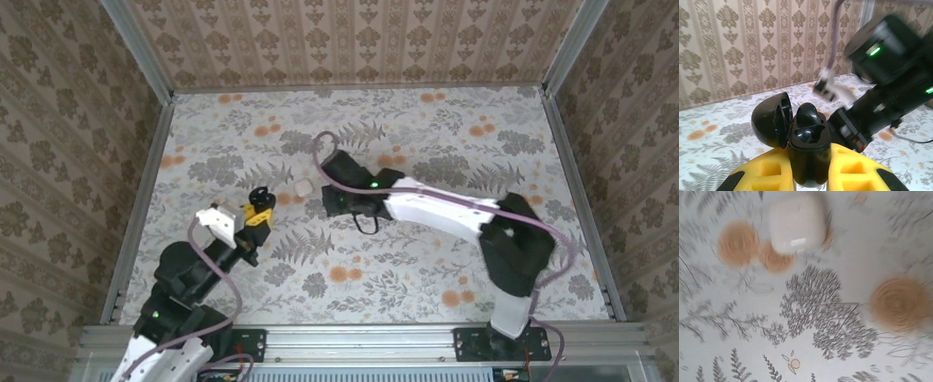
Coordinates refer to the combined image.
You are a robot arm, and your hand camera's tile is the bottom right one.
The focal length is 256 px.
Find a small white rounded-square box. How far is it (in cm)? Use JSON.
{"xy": [798, 223], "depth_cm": 19.2}
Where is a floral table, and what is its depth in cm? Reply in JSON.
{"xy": [906, 223], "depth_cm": 19.0}
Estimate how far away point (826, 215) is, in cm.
20.7
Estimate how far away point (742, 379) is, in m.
0.212
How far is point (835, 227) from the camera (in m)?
0.204
